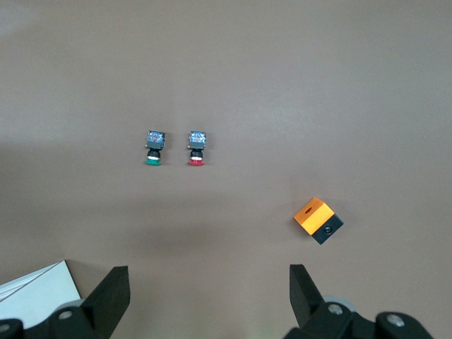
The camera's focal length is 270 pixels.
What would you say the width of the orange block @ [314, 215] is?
7.1 cm
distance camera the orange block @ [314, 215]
59.3 cm
